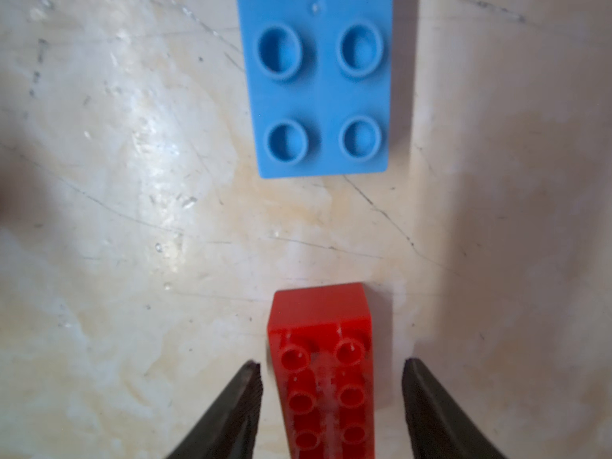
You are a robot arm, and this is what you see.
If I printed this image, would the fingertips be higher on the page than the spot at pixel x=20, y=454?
Yes.
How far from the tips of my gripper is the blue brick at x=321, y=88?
8.8 centimetres.
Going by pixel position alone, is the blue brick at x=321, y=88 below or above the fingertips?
Above.
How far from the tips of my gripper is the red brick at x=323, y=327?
3.0 centimetres.
